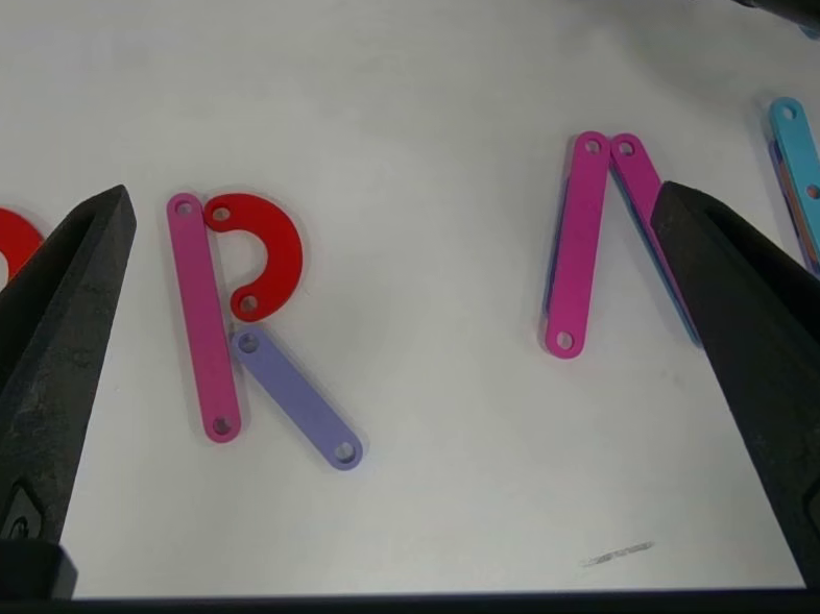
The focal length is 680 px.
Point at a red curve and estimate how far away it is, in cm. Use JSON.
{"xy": [271, 250], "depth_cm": 35.9}
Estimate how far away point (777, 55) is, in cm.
43.3
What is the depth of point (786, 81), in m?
0.427
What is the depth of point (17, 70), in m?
0.385
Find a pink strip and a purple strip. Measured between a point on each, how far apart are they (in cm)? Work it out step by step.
Pink strip: pixel (202, 318), depth ≈ 34.0 cm
Purple strip: pixel (298, 398), depth ≈ 33.3 cm
Offset in the image plane ≈ 6.2 cm
Depth offset = 34.0 − 33.3 = 0.7 cm
Distance = √(offset in the image plane² + depth offset²) = √(6.2² + 0.7²) = 6.2 cm
